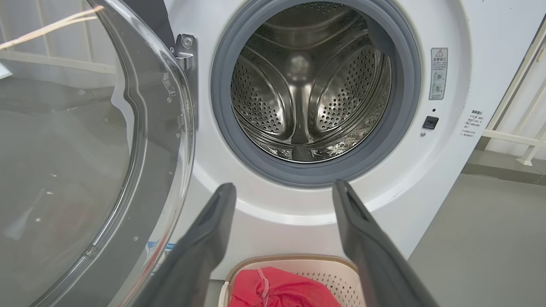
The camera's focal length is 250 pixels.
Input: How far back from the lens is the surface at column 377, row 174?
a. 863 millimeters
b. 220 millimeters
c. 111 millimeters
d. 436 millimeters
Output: d.
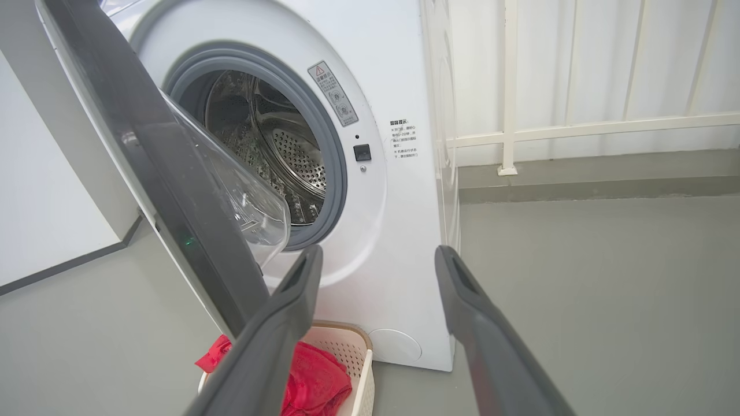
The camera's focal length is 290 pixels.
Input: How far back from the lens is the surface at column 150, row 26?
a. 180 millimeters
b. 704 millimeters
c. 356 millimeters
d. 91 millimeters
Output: c.
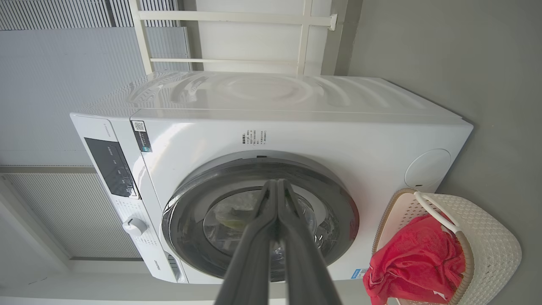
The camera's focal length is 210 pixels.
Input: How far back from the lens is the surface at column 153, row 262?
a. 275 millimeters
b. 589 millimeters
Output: b.
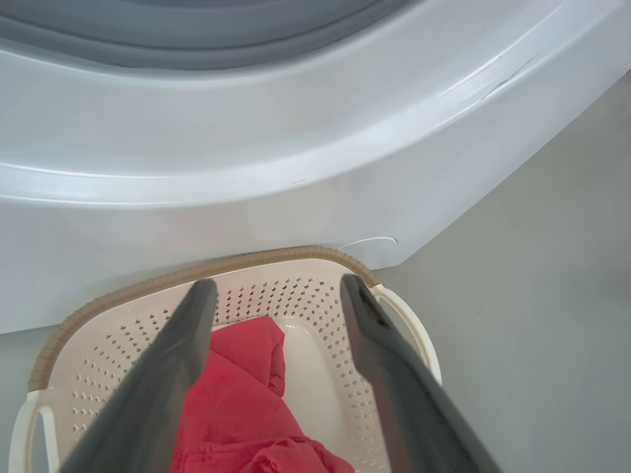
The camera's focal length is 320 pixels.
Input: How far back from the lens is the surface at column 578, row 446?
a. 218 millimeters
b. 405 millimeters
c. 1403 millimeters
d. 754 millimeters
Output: b.
